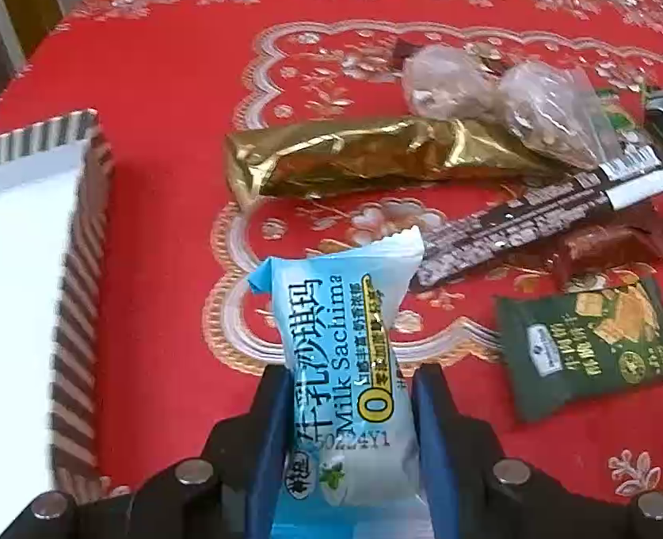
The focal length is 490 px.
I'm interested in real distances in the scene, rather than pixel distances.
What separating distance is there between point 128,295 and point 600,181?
0.221 meters

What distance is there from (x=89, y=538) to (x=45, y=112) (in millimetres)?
320

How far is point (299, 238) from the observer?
0.731 feet

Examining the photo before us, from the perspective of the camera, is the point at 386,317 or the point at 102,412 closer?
the point at 386,317

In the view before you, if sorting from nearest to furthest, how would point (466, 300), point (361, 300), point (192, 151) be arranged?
point (361, 300)
point (466, 300)
point (192, 151)

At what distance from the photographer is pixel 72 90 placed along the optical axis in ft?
1.002

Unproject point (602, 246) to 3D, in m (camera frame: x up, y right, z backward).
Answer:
(0.010, 0.123, -0.197)

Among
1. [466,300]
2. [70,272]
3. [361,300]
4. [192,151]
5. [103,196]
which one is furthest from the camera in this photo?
[192,151]

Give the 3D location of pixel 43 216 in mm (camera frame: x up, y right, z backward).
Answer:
(27, -156, -229)

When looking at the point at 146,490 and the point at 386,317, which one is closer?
the point at 146,490

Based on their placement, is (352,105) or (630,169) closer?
(630,169)

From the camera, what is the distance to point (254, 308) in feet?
0.665

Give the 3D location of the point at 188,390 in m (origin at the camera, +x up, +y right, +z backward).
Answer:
(-0.048, -0.057, -0.182)

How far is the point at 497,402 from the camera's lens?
177 mm

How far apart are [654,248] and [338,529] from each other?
0.657ft

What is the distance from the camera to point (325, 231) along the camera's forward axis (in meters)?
0.225

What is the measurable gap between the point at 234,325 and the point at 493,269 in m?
0.116

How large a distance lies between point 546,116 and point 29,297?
0.266 meters

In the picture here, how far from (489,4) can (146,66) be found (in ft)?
0.967

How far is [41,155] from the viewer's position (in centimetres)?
23.3

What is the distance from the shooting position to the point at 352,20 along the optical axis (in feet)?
1.129

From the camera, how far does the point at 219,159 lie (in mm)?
255

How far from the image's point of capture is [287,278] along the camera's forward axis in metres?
0.120
